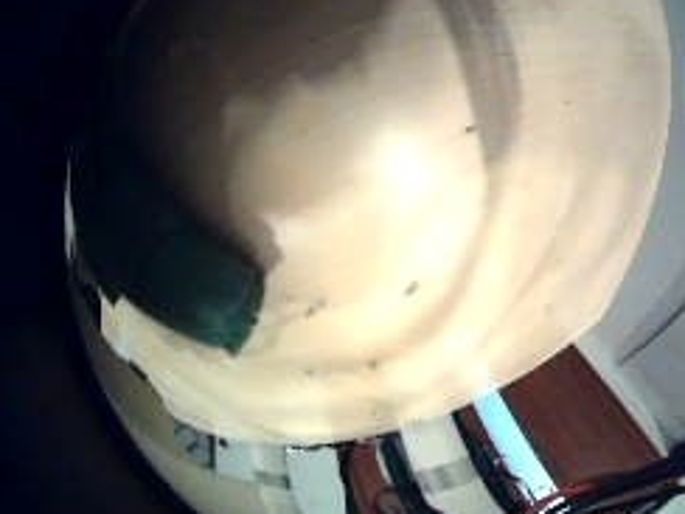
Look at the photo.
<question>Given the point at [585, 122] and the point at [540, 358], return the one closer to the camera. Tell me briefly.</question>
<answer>Going with the point at [585, 122].</answer>
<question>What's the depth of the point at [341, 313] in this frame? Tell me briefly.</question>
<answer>Around 84 millimeters.</answer>
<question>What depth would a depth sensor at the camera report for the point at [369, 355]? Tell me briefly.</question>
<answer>Roughly 104 millimeters.</answer>
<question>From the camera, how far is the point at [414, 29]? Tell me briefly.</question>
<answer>Its depth is about 29 millimeters.</answer>
